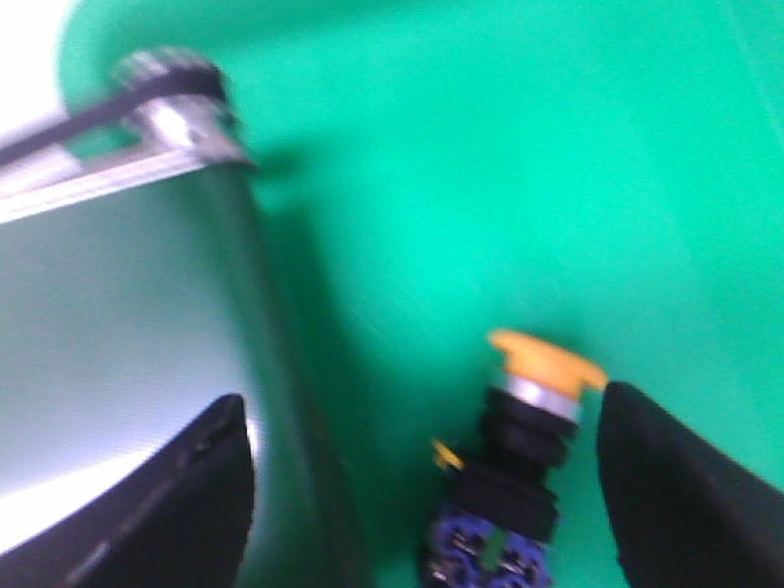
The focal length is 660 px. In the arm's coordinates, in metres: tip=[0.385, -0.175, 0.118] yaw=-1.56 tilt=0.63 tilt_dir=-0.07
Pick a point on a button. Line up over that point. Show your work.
Button: pixel (521, 463)
Where the gripper would land: (419, 440)
Offset right in the image: about 0.029 m
Offset up in the image: about -0.007 m
Image right, in the arm's axes = (cos(yaw), sin(yaw)) = (cos(-1.56), sin(-1.56)) = (0.011, -1.000)
Image up, in the arm's axes = (-sin(yaw), cos(yaw)) = (1.000, 0.011)
Move = offset right * image right + offset up * image up = 0.029 * (0.011, -1.000) + (-0.007) * (1.000, 0.011) = (-0.007, -0.029) m
Goal = tip + move = (0.385, -0.175) + (-0.007, -0.029) = (0.378, -0.204) m
Distance to move = sqrt((-0.007)^2 + (-0.029)^2) = 0.030 m
Lined up before moving (within 0.02 m)? 0.030 >= 0.02, so no
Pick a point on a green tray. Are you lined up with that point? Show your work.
Green tray: pixel (532, 155)
Where the gripper would land: (419, 440)
Offset right in the image: about 0.044 m
Offset up in the image: about 0.101 m
Image right, in the arm's axes = (cos(yaw), sin(yaw)) = (cos(-1.56), sin(-1.56)) = (0.011, -1.000)
Image up, in the arm's axes = (-sin(yaw), cos(yaw)) = (1.000, 0.011)
Move = offset right * image right + offset up * image up = 0.044 * (0.011, -1.000) + 0.101 * (1.000, 0.011) = (0.101, -0.043) m
Goal = tip + move = (0.385, -0.175) + (0.101, -0.043) = (0.486, -0.218) m
Distance to move = sqrt(0.101^2 + (-0.043)^2) = 0.110 m
Lined up (within 0.02 m)? 0.110 >= 0.02, so no
